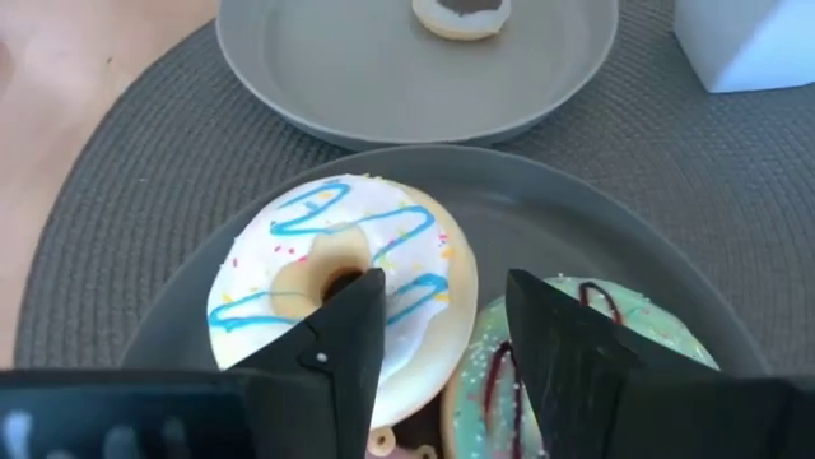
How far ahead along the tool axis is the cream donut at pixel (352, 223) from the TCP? 1.5 cm
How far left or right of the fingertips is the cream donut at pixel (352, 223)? 2.7 cm to the left
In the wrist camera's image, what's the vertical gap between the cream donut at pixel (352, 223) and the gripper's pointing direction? 1.6 cm up
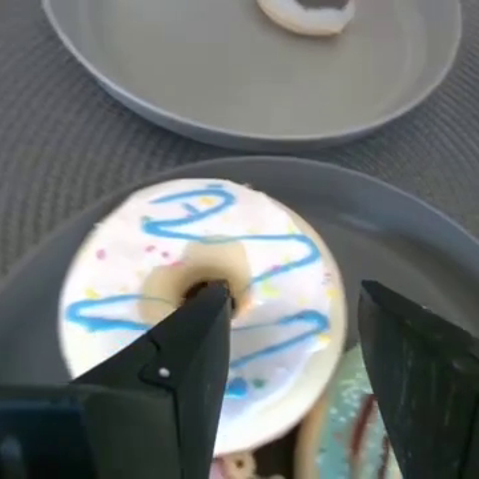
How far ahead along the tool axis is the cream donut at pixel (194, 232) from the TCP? 2.1 cm
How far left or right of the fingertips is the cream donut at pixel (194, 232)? 2.7 cm to the left
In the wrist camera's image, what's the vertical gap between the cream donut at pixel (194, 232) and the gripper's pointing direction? 1.4 cm up
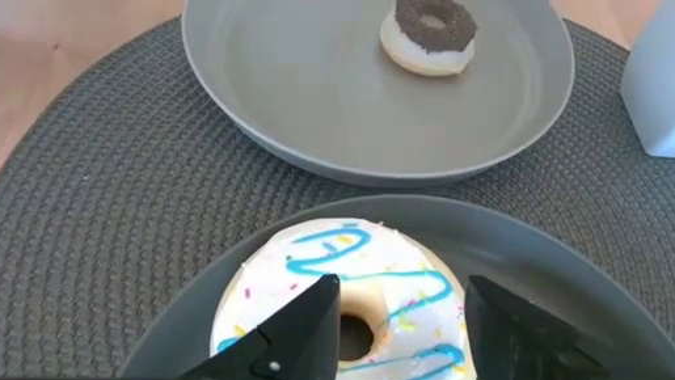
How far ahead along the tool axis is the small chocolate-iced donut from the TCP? 14.3 cm
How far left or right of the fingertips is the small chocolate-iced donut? 2.6 cm to the right
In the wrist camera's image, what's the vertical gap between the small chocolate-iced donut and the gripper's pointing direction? 8.2 cm up
